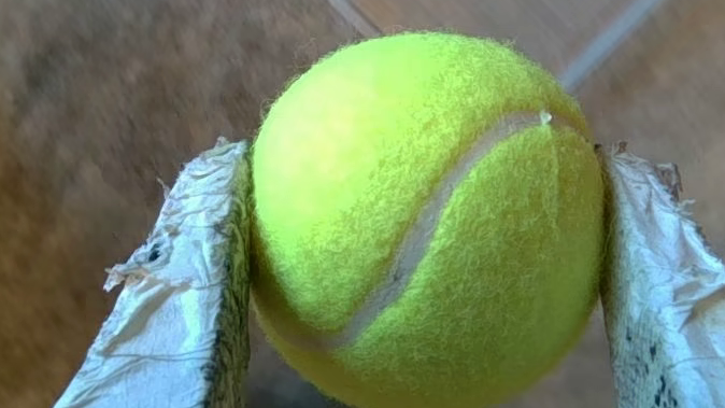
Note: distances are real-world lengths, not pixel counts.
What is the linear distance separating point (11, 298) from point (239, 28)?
14.14 inches

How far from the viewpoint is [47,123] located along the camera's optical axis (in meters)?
0.614

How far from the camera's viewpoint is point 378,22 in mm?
526

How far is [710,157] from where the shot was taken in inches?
19.68

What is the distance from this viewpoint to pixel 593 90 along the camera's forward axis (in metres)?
0.507

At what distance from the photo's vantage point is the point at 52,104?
23.99 inches

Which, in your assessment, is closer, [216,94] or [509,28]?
[509,28]

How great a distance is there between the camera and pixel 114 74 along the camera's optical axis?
0.589m

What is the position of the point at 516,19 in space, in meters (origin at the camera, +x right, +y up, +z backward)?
(0.113, 0.135, -0.505)

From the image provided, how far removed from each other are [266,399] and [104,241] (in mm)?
209

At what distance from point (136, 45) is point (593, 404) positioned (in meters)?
0.486

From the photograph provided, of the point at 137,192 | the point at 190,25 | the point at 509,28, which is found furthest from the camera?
the point at 137,192

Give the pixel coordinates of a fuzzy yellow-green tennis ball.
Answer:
(427, 227)

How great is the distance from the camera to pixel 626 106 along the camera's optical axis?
19.86 inches

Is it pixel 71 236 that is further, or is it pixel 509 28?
pixel 71 236

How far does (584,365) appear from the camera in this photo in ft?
1.820

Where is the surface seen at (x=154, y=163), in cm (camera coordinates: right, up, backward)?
(-18.3, 3.5, -60.1)

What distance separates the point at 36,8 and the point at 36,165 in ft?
0.459
